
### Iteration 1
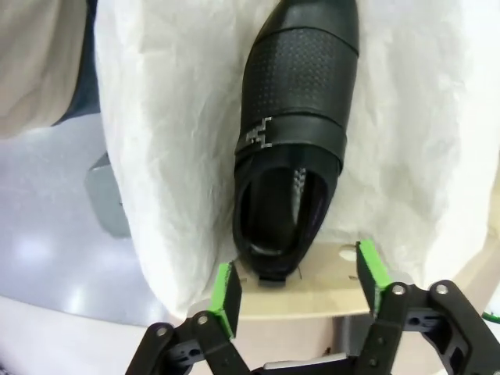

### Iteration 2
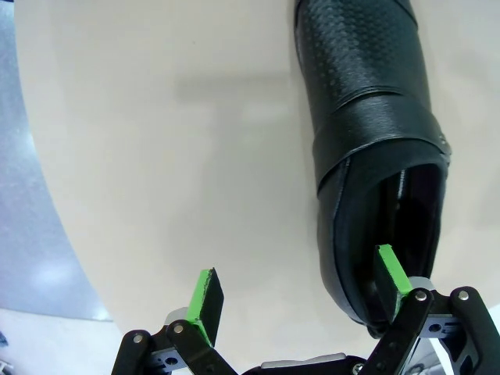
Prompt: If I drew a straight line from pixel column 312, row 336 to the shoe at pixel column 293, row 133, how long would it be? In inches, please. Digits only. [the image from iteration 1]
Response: 13.3

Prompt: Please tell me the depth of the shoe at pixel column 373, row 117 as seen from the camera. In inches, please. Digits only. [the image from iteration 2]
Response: 4.6

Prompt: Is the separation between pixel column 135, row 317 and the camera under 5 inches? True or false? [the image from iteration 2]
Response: False.

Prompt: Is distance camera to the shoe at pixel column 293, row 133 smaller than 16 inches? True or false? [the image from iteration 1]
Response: True.

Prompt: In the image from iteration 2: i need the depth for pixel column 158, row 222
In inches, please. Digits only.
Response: 8.8

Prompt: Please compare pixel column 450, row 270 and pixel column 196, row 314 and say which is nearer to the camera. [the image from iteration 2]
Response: pixel column 196, row 314

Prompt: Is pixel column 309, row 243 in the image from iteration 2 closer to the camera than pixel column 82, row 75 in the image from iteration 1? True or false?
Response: True.

